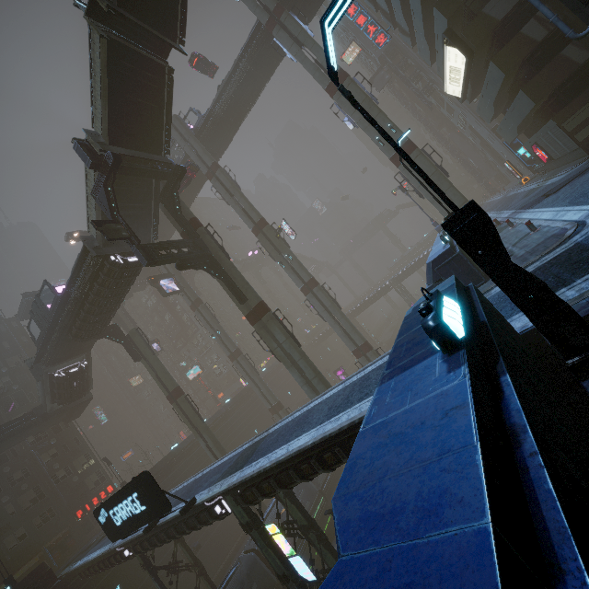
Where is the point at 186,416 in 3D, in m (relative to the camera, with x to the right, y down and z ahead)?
(-11.39, 12.85, 31.03)

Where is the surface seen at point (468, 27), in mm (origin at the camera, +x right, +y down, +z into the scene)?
(12612, -19334, 21297)

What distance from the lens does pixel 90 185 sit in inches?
821

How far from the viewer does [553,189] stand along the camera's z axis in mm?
18859

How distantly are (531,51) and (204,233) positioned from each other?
26846mm

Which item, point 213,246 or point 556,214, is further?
point 213,246

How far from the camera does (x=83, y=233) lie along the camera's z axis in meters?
42.9

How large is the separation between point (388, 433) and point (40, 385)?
141ft

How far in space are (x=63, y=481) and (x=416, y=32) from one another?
65.3 m

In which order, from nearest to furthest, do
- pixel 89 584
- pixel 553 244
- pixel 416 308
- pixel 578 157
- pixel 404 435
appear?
pixel 404 435 → pixel 416 308 → pixel 553 244 → pixel 578 157 → pixel 89 584

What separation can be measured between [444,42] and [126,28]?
2332cm

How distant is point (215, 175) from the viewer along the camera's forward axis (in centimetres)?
3488

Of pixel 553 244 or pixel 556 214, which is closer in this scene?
pixel 553 244

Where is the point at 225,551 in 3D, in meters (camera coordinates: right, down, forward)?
(-8.51, 31.94, 36.56)

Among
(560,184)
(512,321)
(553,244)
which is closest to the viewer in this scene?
(512,321)

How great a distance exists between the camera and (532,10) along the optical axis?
2005 centimetres

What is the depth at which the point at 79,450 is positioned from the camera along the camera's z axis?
137ft

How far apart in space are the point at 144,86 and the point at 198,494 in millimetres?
25460

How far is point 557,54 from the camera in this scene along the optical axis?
19.9 metres

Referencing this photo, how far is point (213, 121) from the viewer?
116 ft

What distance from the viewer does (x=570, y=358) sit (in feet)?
14.2

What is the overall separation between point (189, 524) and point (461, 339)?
66.2ft

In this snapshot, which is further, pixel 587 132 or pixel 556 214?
pixel 587 132
